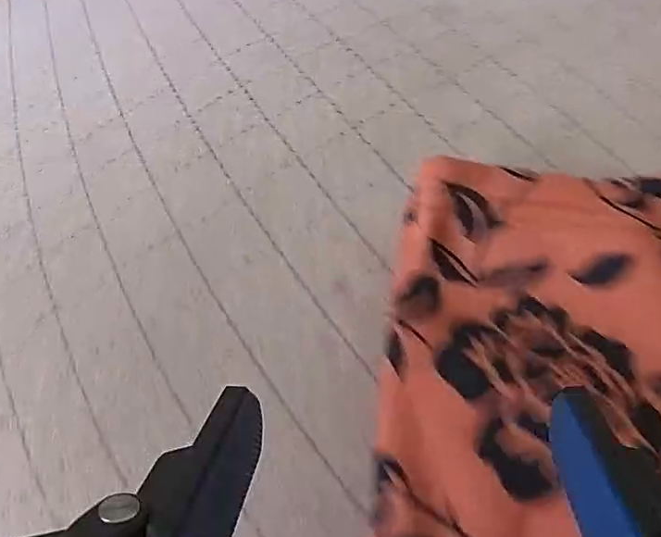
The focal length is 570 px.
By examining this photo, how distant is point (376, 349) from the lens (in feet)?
0.71

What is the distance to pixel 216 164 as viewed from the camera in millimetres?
280

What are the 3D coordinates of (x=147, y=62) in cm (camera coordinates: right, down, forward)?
(-12.3, -13.2, 34.3)

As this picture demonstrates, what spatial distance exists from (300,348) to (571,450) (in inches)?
5.30

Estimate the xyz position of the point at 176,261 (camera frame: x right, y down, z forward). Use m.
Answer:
(-0.069, -0.003, 0.248)

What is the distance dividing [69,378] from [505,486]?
0.17 m

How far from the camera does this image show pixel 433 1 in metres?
0.36

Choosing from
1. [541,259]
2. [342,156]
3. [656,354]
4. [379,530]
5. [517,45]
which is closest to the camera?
[379,530]

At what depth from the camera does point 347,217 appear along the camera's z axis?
254 millimetres

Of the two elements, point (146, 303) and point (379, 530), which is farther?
point (146, 303)

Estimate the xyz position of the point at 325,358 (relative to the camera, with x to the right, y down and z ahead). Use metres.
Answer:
(-0.002, 0.034, 0.215)

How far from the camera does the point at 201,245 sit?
25.2 cm

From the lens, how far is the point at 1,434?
207 mm

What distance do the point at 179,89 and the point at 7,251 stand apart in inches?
5.41

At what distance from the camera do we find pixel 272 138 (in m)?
0.29

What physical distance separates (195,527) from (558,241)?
0.17 meters

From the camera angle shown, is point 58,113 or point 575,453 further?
point 58,113

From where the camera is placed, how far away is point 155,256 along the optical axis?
25.1 cm

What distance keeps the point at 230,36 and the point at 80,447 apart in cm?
26.7

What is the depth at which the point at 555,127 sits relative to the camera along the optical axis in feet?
0.91

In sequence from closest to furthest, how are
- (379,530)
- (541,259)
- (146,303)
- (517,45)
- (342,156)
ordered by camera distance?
(379,530)
(541,259)
(146,303)
(342,156)
(517,45)

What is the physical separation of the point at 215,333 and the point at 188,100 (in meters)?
0.16

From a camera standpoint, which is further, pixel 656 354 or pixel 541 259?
pixel 541 259
